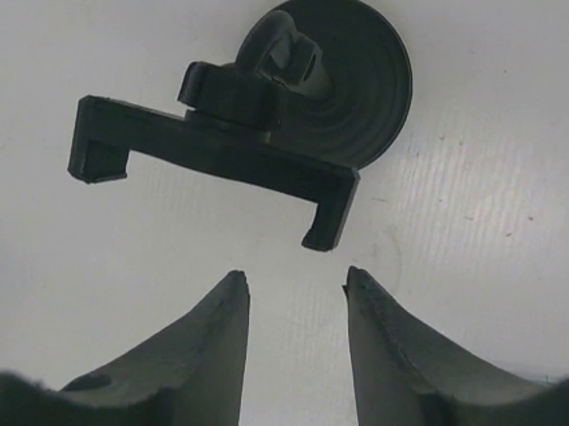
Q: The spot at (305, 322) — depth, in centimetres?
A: About 35.7 centimetres.
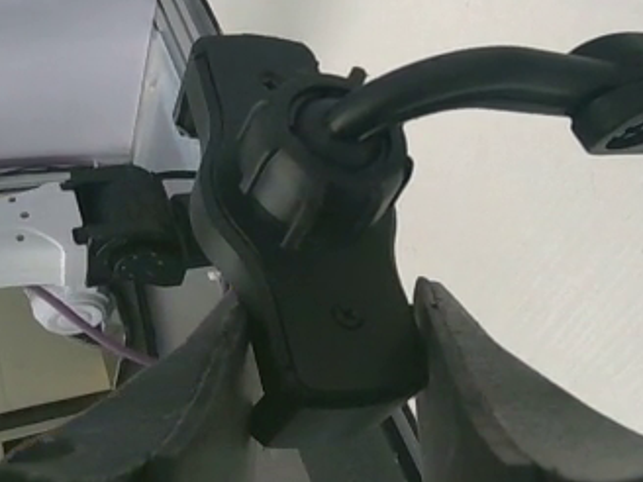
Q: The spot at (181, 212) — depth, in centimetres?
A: About 60.6 centimetres.
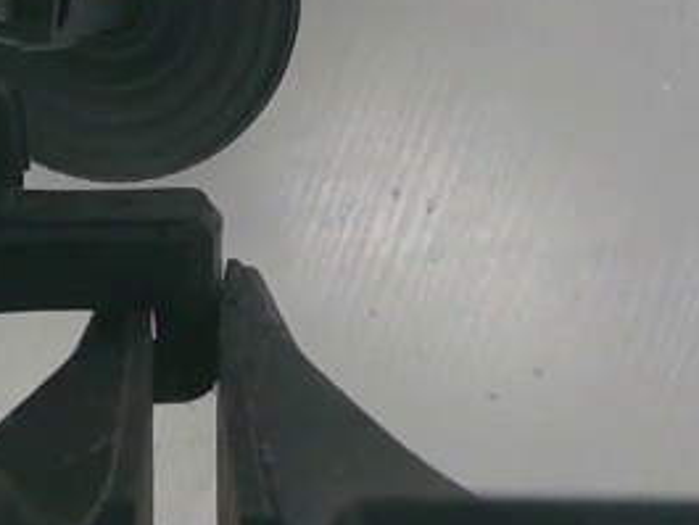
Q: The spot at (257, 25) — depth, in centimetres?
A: About 31.0 centimetres.
